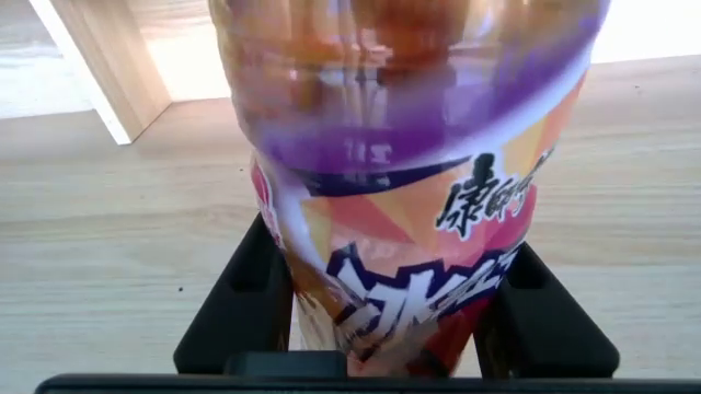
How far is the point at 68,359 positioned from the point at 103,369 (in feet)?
0.090

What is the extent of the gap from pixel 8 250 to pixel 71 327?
0.128 m

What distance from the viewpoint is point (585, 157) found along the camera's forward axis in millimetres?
283

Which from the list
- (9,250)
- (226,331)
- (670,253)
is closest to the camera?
(226,331)

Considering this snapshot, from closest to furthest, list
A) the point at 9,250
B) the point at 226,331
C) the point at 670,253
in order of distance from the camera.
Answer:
the point at 226,331 < the point at 670,253 < the point at 9,250

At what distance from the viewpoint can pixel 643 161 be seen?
271 mm

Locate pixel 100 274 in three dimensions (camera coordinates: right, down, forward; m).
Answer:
(-0.181, 0.054, 0.255)

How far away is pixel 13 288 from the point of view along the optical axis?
0.255 metres

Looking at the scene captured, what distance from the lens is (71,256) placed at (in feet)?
0.894

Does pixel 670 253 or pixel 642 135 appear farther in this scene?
pixel 642 135

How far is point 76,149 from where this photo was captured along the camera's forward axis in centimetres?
41.0

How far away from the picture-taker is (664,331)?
175 mm

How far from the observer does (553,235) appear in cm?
22.8

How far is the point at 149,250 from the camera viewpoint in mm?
267

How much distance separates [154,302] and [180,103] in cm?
33.1

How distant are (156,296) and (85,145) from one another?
0.289m

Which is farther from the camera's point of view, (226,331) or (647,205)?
(647,205)

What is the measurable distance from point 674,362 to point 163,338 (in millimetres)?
260

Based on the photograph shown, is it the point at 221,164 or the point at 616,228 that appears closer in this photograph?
the point at 616,228

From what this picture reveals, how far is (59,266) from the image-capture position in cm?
26.6

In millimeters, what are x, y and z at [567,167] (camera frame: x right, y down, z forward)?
(168, -25, 277)

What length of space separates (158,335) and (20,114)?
0.506 m

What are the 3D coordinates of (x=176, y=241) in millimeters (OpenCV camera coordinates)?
(-133, 32, 271)
